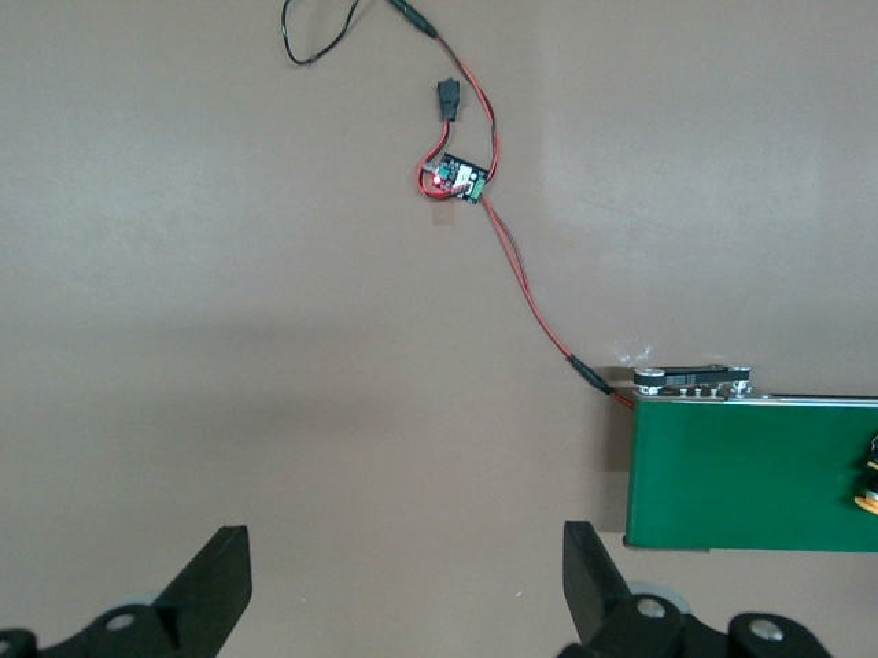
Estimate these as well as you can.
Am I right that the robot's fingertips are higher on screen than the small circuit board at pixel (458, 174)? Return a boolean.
False.
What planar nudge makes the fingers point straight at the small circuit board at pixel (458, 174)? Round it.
The offset is 3 cm to the right and 19 cm up.
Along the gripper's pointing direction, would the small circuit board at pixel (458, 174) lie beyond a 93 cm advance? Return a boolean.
False
